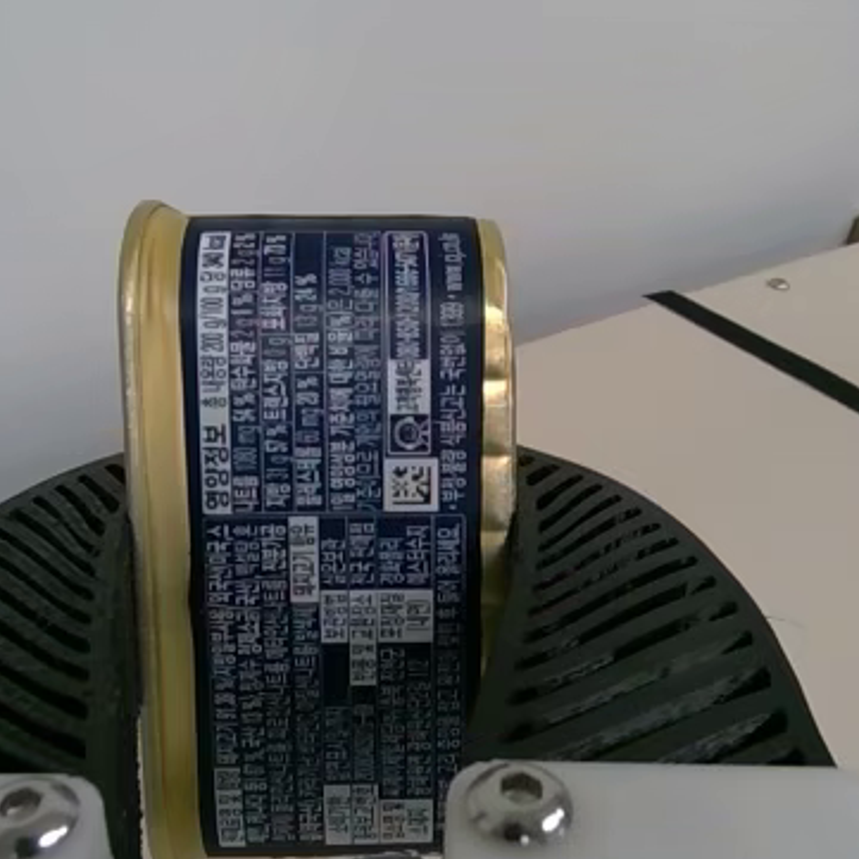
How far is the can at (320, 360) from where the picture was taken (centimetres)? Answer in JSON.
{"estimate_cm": 11.0}
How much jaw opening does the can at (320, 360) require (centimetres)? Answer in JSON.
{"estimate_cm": 4.5}
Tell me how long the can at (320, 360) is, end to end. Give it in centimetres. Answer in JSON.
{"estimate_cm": 8.0}
